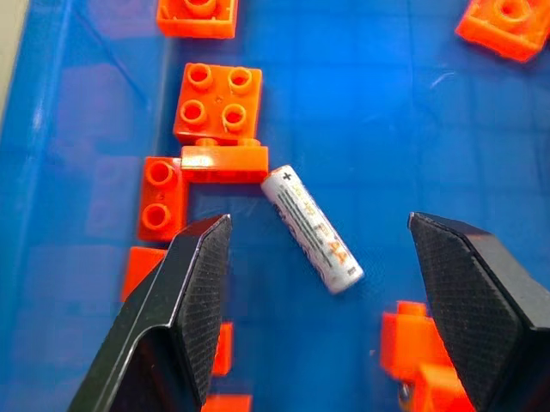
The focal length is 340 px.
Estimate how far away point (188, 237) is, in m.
0.08
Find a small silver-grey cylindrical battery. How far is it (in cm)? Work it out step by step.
Pixel: (312, 230)
Opposite edges: (271, 171), (350, 286)
Apparent size = √((350 - 271)² + (286 - 171)²) = 140 px
True size ≈ 5.1 cm
Depth = focal length × true size / apparent size = 340 × 5.1 / 140 = 12.4 cm
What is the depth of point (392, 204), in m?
0.14
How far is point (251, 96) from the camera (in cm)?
13.7
